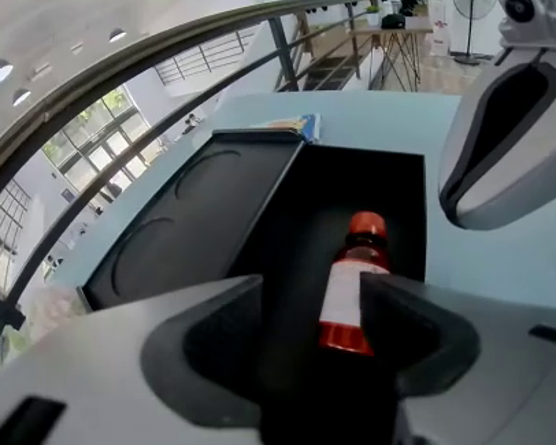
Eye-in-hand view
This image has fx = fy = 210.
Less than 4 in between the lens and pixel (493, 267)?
no
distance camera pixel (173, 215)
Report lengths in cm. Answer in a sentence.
Seen from the camera, pixel (173, 215) lies at a depth of 19.3 cm.
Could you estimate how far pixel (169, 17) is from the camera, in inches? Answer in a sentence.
Pixel (169, 17) is at a depth of 121.1 in.
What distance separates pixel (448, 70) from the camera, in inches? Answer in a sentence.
From where the picture was taken, pixel (448, 70) is about 73.0 in away.
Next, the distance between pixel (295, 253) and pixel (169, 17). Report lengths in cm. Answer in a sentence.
Pixel (169, 17) lies at a distance from pixel (295, 253) of about 593.9 cm.
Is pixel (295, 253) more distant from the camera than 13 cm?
yes
